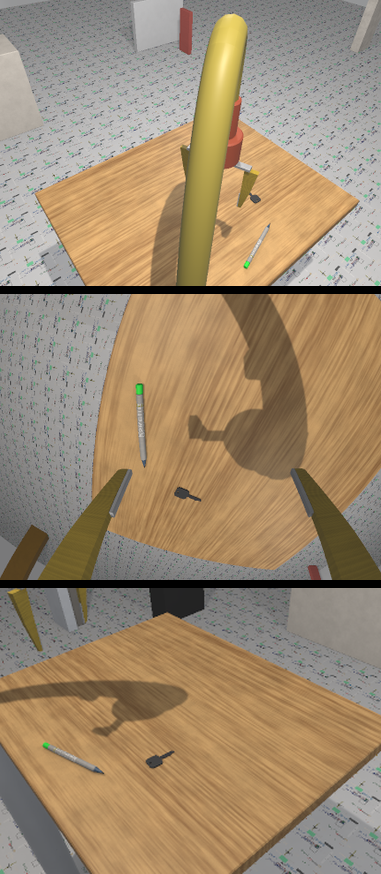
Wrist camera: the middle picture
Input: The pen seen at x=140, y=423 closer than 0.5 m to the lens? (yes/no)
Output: Yes
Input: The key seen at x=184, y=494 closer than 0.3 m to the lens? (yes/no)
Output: No
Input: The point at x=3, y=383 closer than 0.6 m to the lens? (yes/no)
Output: No
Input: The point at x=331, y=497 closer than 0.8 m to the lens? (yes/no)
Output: Yes
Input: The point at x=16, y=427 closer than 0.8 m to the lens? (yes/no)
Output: No
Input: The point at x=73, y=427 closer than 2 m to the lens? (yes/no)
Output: Yes
